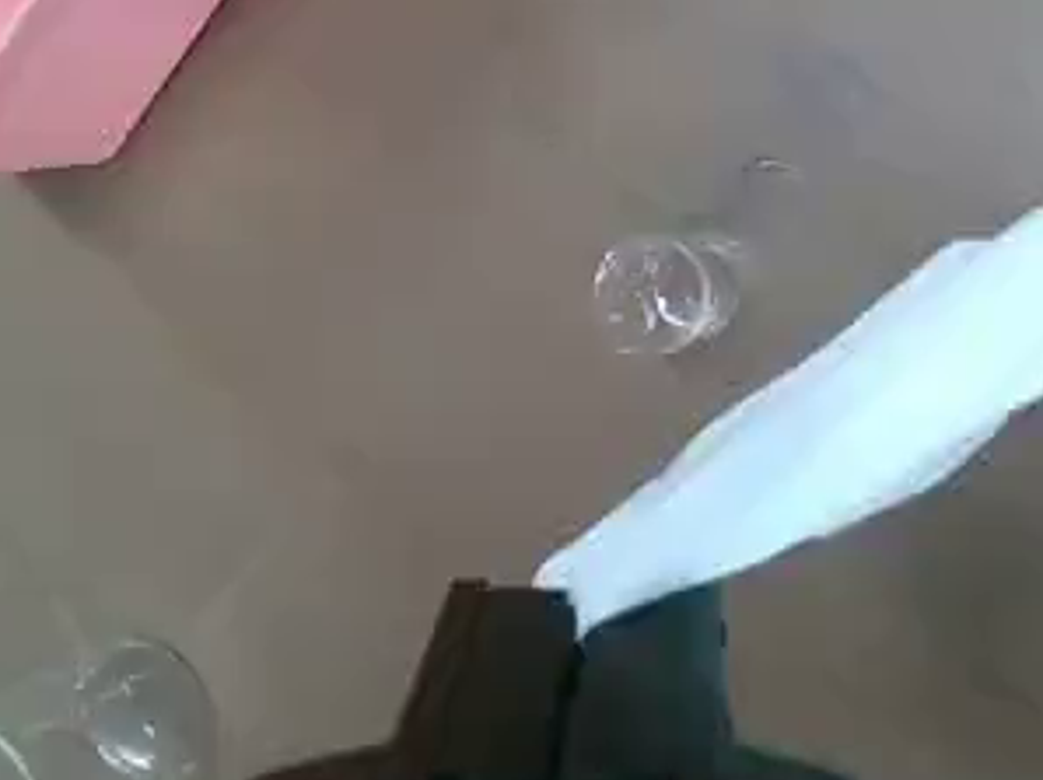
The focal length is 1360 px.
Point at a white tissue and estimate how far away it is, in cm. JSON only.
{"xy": [1002, 320], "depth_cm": 16.6}
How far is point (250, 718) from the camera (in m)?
0.543
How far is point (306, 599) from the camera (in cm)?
53.4
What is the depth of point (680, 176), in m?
0.480
